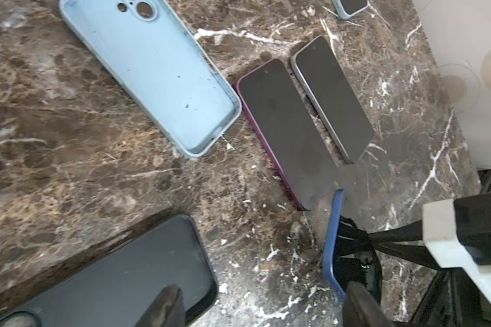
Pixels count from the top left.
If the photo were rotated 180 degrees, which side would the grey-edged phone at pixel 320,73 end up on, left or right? left
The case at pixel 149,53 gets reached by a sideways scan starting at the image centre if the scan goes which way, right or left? left
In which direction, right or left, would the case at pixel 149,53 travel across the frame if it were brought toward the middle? right
